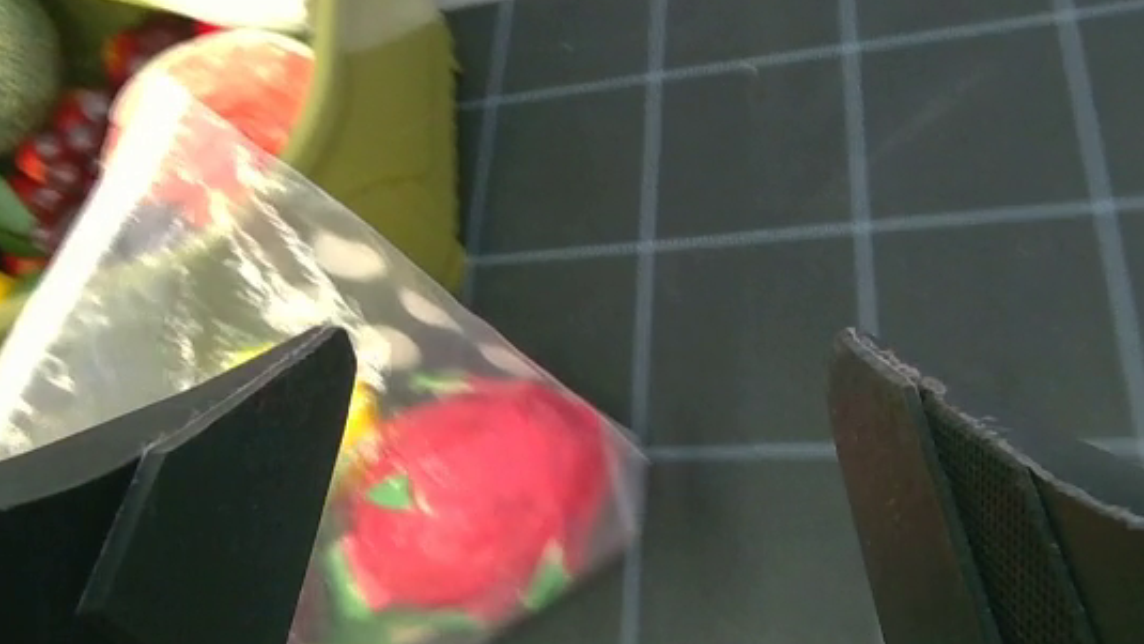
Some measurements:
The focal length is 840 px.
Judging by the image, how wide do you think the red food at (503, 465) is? Roughly 10 cm
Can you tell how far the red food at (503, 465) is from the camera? Roughly 33 cm
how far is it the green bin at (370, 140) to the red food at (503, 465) Roughly 15 cm
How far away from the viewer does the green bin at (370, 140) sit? Roughly 37 cm
